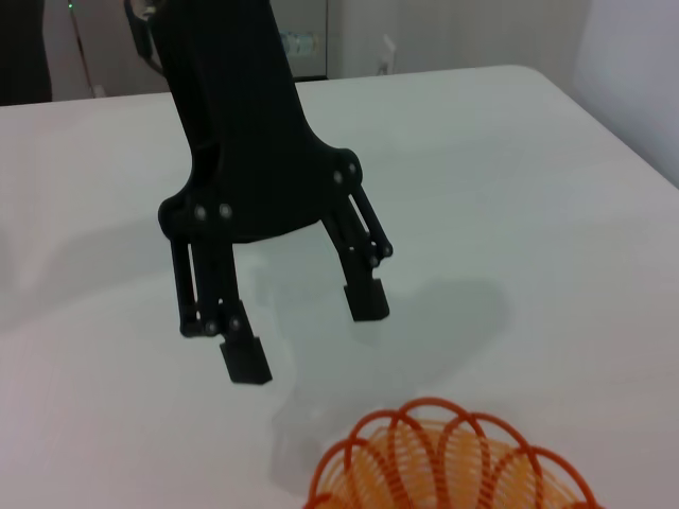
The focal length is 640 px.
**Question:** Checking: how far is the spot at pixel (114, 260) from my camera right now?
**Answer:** 45.5 centimeters

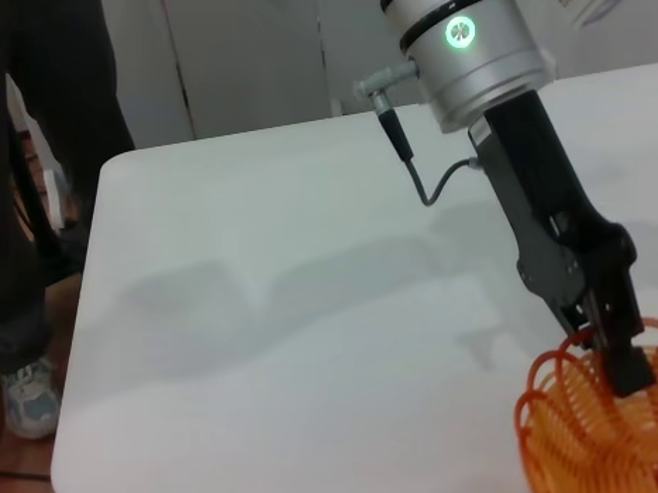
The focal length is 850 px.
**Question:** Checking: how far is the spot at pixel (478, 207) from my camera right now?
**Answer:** 64.2 centimeters

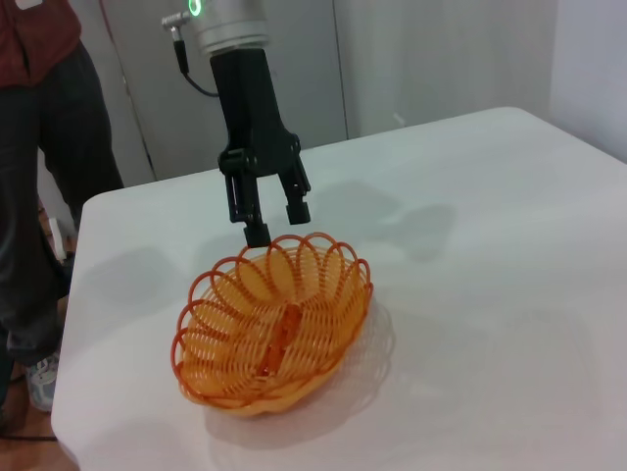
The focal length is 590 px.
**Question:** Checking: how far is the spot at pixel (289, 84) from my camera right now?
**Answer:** 182.4 centimeters

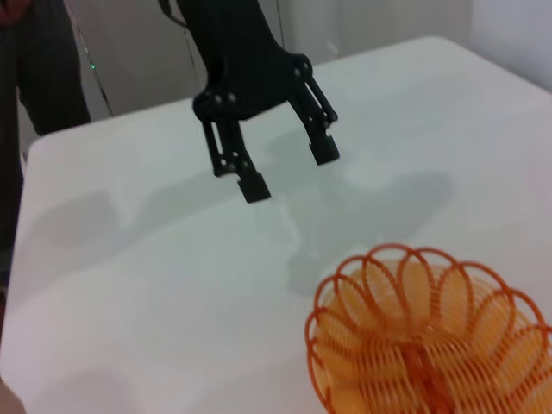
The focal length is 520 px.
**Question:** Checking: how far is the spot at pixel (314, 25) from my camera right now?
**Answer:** 143.1 centimeters

